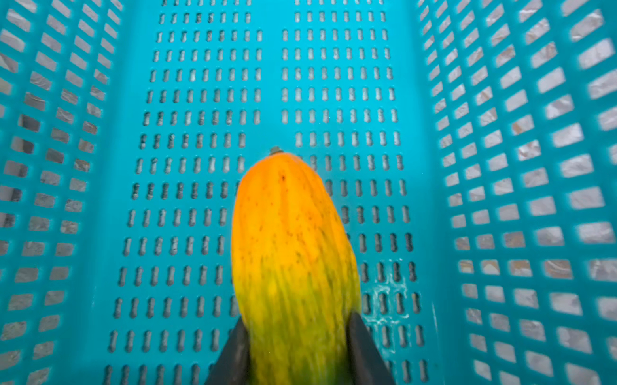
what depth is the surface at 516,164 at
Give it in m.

Around 0.113 m

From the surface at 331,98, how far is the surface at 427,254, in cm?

Around 10.6 cm

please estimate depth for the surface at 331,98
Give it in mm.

Around 174 mm

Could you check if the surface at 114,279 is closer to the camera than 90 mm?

No

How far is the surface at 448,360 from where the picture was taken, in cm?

Around 13.8 cm

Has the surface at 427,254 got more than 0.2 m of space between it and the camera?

No

